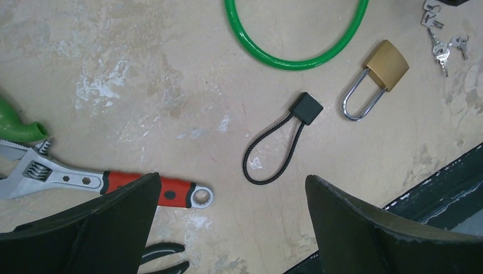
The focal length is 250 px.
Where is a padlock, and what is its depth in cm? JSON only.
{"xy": [386, 67], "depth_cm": 33.3}
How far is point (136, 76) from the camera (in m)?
0.285
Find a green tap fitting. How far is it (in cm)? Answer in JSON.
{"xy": [17, 132], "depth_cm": 25.2}
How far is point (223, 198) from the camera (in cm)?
33.5
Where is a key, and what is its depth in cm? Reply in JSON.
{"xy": [430, 22], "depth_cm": 35.4}
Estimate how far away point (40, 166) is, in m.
0.268
